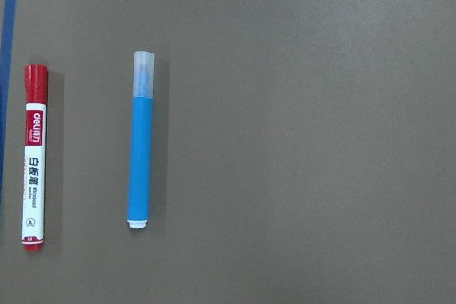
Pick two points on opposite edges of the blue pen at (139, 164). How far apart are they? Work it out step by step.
True size ≈ 13.4 cm
Edges: (137, 229), (144, 51)
Size in pixels = √((144 − 137)² + (229 − 51)²) = 178 px
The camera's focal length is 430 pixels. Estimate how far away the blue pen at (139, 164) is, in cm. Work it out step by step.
Distance from the camera = focal length × true size / size in pixels = 430 × 13.4 / 178 = 32.4 cm
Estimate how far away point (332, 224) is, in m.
0.31
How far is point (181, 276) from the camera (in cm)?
31.9
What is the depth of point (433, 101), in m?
0.30
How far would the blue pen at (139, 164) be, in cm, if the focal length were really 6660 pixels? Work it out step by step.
Distance from the camera = focal length × true size / size in pixels = 6660 × 13.4 / 178 = 501.4 cm
